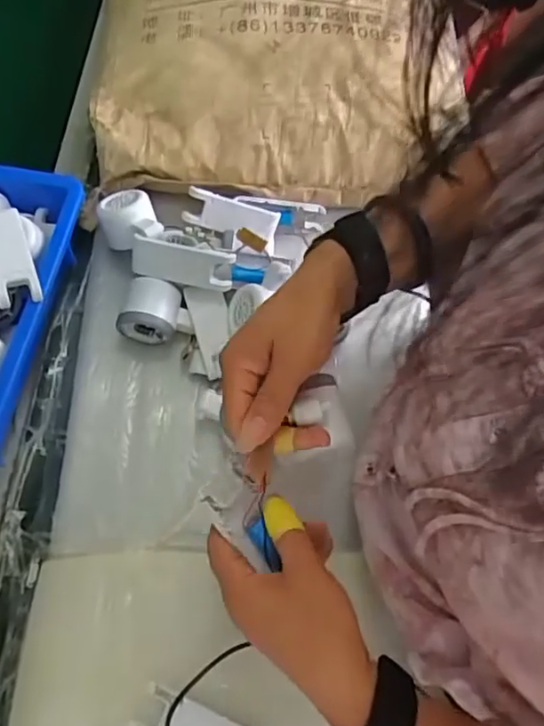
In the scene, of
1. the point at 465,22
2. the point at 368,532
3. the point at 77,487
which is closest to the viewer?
the point at 368,532

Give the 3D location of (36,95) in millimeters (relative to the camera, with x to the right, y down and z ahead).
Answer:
(-684, -778, 1636)

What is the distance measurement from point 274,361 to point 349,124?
384 mm

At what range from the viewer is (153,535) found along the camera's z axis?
0.549 meters

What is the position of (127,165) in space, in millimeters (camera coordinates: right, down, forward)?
(-157, -213, 618)

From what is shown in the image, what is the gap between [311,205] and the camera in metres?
0.653

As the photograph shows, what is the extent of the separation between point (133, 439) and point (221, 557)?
9.41 inches

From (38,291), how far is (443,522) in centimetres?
41.2

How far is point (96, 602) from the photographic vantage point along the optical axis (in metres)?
0.517

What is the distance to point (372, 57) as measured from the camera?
25.27 inches

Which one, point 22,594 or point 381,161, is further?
point 381,161

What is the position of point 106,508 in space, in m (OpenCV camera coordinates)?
(-0.154, 0.131, 0.555)

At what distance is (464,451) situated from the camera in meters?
0.317

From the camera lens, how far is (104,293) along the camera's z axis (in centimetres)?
62.0

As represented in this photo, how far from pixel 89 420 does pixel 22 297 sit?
141 millimetres

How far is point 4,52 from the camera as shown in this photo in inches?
57.62

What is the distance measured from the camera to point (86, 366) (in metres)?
0.611

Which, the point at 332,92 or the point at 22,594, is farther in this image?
the point at 332,92

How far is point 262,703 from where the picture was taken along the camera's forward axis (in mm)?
497

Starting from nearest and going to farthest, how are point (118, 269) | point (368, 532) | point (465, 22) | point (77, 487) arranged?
point (368, 532), point (77, 487), point (118, 269), point (465, 22)

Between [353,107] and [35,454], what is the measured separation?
1.576 feet

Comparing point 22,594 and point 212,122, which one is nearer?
point 22,594

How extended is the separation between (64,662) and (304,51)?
62.7cm
